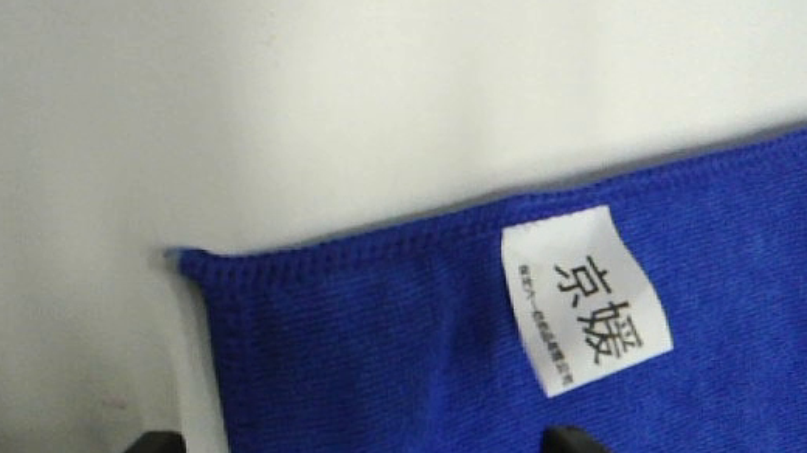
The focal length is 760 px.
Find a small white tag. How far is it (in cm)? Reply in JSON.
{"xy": [584, 301], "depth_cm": 14.4}
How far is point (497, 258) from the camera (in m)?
0.145
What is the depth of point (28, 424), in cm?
12.1
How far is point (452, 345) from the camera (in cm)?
14.5
